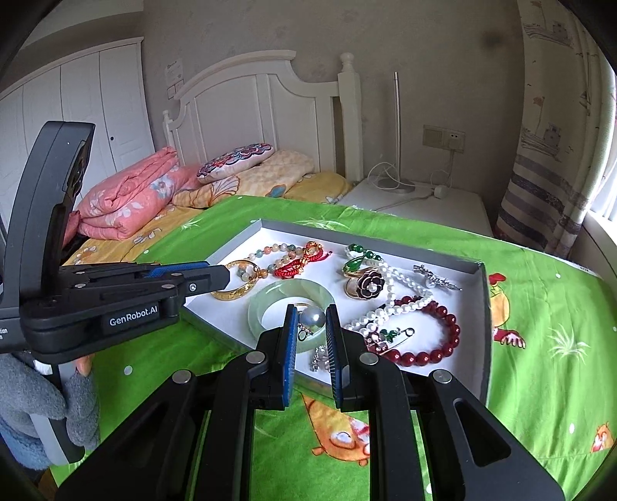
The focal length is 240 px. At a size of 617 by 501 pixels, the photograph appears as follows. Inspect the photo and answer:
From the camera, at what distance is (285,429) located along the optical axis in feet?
0.432

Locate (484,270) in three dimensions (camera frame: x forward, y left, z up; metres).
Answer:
(0.194, -0.177, -0.016)

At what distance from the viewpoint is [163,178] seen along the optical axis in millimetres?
980

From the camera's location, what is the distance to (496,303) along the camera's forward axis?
19.3 centimetres

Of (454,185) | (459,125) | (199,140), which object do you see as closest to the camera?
(459,125)

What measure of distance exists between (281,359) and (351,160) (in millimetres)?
1012

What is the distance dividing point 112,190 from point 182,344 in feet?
3.286

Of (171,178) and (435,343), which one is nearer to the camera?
(435,343)

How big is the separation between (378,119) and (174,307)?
3.325 feet

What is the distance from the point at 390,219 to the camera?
0.341 m

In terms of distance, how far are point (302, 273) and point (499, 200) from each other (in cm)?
96.2

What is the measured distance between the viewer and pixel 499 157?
25.93 inches

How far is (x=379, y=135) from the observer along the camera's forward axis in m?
0.883

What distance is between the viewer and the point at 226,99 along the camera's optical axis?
107.8 centimetres

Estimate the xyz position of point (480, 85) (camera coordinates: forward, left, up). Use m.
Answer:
(0.543, -0.641, 0.637)

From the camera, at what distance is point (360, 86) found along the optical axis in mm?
785

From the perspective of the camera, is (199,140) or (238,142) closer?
(238,142)

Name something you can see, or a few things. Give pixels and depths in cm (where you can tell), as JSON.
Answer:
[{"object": "folded pink quilt", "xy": [131, 200], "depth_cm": 81.4}, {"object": "dark red bead bracelet", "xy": [444, 347]}, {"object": "pearl string", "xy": [388, 310]}, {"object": "grey tray", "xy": [484, 308], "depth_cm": 16.4}, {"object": "pale jade bangle", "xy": [270, 295]}]
